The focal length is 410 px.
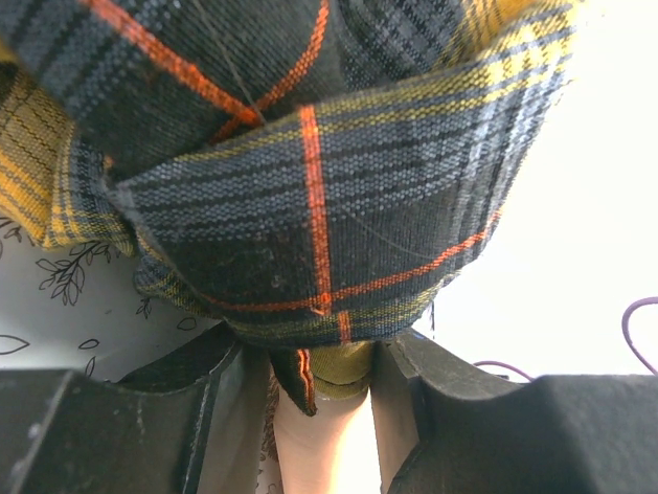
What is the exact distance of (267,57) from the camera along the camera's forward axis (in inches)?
2.67

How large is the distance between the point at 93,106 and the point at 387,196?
53mm

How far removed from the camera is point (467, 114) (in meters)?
0.08

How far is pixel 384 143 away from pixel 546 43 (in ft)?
0.13

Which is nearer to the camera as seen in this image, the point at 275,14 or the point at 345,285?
the point at 275,14

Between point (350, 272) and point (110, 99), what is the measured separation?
5.5cm

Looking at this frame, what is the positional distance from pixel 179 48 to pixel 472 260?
0.279ft

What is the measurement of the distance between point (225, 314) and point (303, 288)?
0.02m

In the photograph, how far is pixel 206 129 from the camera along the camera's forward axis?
0.07 metres

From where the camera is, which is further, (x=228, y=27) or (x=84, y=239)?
(x=84, y=239)

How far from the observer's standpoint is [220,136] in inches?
3.06

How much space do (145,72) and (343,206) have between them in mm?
40

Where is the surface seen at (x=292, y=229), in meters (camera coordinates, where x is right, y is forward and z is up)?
(-0.007, 0.079, 0.003)

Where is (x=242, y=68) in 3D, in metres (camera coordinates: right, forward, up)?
(-0.014, 0.067, 0.029)

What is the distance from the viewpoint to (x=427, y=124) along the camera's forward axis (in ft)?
0.25

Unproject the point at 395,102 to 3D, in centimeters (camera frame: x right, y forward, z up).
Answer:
(1.2, 7.6, 2.7)

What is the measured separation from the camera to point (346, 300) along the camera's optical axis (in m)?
0.10

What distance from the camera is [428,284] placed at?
10.3 centimetres

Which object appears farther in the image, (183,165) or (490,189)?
(490,189)

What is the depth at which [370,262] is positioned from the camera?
90 mm

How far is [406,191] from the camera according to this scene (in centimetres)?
8.1
